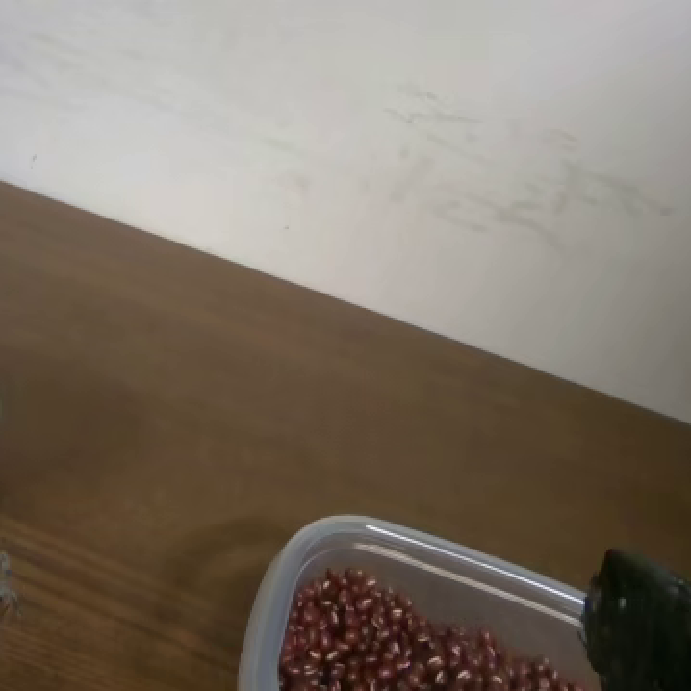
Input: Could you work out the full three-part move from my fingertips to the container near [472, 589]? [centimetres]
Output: right by 7.1; down by 12.8; forward by 12.1
